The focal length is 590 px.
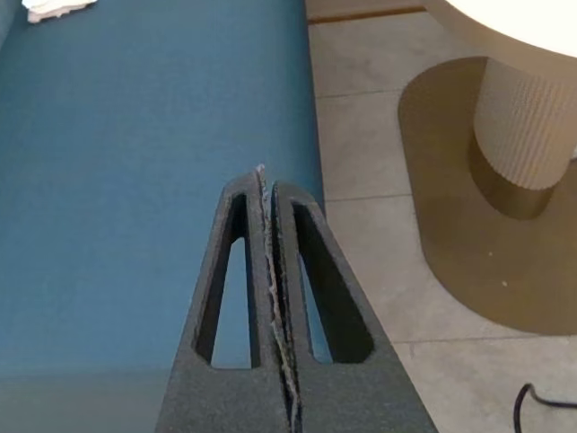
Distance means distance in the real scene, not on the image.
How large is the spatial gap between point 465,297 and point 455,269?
0.06m

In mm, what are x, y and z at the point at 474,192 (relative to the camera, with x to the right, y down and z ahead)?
(351, -46, 1181)

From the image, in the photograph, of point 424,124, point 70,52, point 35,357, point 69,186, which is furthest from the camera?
point 424,124

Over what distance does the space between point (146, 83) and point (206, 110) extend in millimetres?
119

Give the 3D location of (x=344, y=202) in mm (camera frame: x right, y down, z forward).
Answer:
(106, -28, 1191)

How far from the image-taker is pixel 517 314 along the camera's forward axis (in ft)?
3.38

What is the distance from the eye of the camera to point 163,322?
61.4 centimetres

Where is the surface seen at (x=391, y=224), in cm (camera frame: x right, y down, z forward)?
(19.2, 1.5, 115.5)

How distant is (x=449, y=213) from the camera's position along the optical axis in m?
1.16

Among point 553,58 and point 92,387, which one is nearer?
point 553,58

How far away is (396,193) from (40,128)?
691 millimetres

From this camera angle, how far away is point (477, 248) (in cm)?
110.9

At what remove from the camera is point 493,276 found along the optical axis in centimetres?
107.5

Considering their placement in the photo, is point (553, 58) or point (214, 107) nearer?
point (553, 58)

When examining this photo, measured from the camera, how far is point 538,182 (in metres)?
1.11

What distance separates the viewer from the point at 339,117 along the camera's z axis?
4.379ft

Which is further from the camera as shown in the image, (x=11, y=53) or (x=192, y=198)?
(x=11, y=53)

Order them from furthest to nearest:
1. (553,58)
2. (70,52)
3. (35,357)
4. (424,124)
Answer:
1. (424,124)
2. (70,52)
3. (35,357)
4. (553,58)

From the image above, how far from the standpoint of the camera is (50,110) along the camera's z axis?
0.84 metres

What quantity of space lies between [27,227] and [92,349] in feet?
0.68

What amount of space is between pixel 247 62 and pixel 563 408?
70.7 cm

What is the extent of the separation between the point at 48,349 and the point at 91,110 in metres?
0.38

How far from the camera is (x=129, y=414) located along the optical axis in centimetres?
70.0
